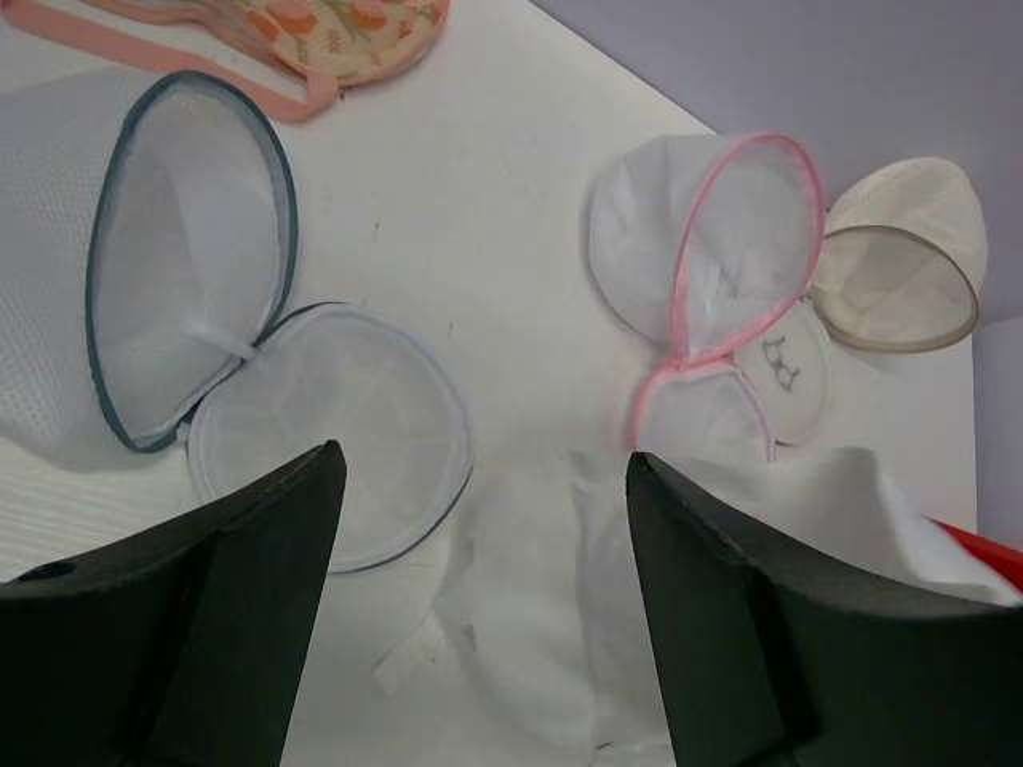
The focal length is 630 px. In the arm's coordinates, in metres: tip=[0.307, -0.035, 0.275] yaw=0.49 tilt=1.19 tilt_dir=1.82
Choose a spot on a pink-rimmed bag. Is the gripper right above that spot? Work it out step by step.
Pink-rimmed bag: pixel (705, 238)
Spot straight below the gripper: (274, 508)
Gap right in the picture ~ 0.314 m
Gap up in the picture ~ 0.232 m
Picture right, in the arm's axes = (cos(yaw), sin(yaw)) = (cos(0.49), sin(0.49)) = (0.882, 0.471)
Picture up, in the arm's axes = (-sin(yaw), cos(yaw)) = (-0.471, 0.882)
Move = gap right * picture right + gap up * picture up = 0.314 * (0.882, 0.471) + 0.232 * (-0.471, 0.882) = (0.168, 0.353) m
Goal = tip + move = (0.307, -0.035) + (0.168, 0.353) = (0.475, 0.318) m
Distance to move = sqrt(0.168**2 + 0.353**2) = 0.391 m
Lined up (within 0.02 m)? 0.391 >= 0.02, so no
